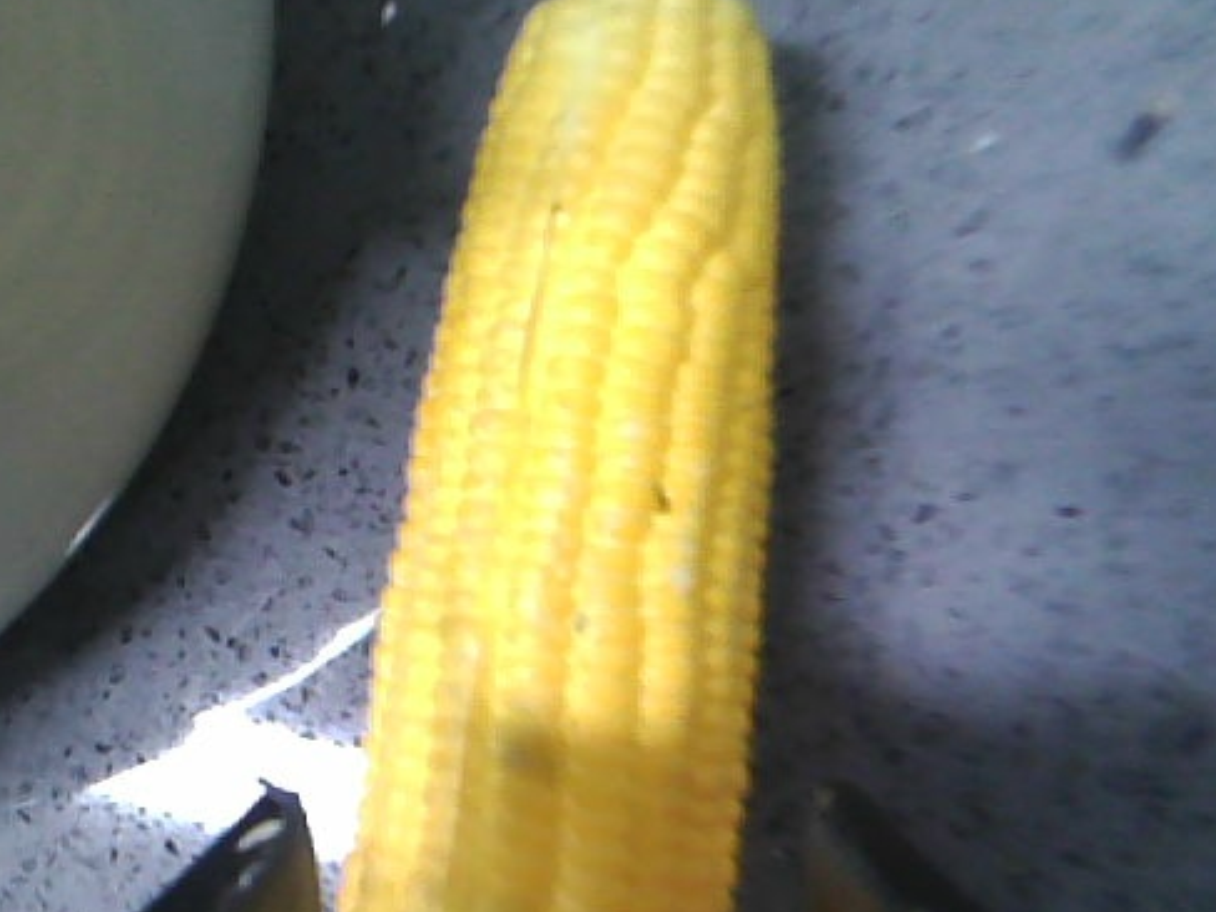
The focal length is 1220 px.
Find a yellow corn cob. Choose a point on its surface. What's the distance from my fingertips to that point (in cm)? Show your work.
Where the fingertips would meet: pixel (567, 872), depth ≈ 11.7 cm
Yellow corn cob: pixel (536, 903), depth ≈ 13.2 cm
Ahead = object depth − fingertip depth = 13.2 − 11.7 = 1.5 cm
Right of the fingertips ≈ -0.3 cm
Down from the fingertips ≈ 0.7 cm
Distance = √(ahead² + right² + down²) = √(1.5² + (-0.3)² + 0.7²) = 1.7 cm
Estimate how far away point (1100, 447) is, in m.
0.177
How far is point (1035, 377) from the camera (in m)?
0.180
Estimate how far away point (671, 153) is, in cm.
15.3
